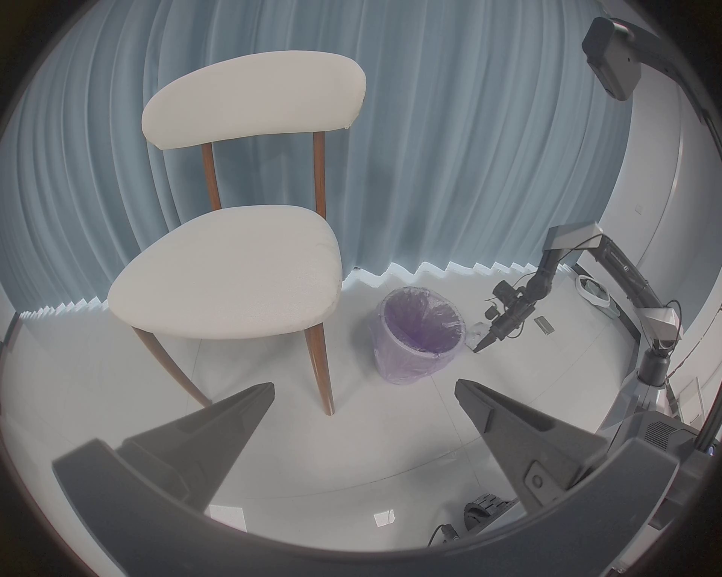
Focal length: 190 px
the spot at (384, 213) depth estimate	78.7 cm
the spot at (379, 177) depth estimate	69.2 cm
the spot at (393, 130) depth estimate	54.2 cm
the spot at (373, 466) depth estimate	42.0 cm
